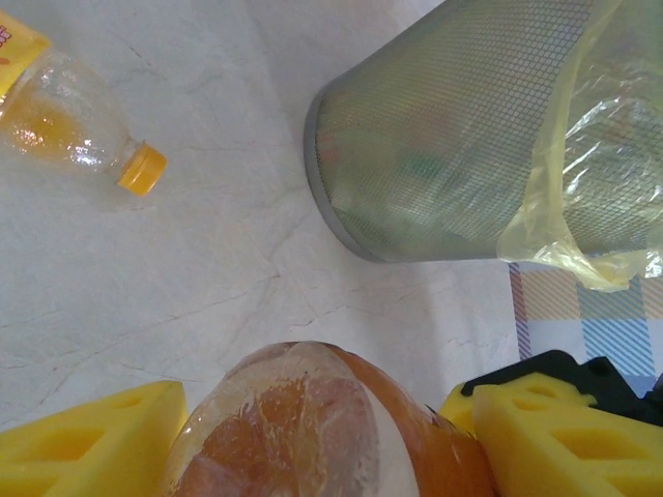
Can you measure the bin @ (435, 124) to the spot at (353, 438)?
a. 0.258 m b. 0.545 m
a. 0.258 m
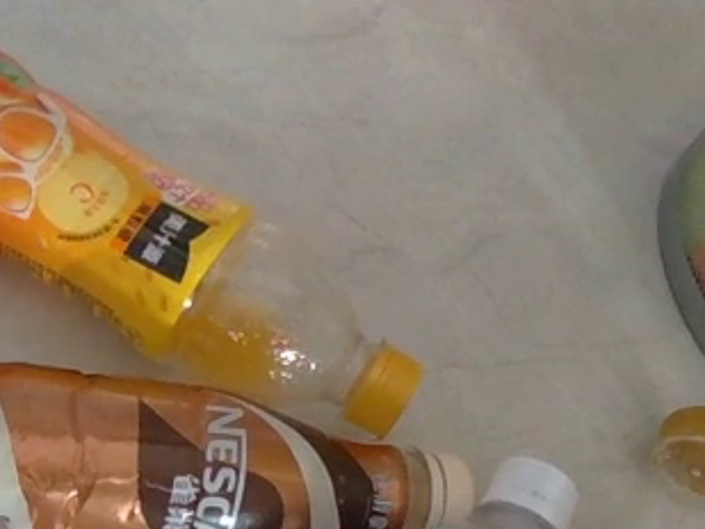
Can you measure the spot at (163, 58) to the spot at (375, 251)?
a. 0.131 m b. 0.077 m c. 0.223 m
a. 0.131 m
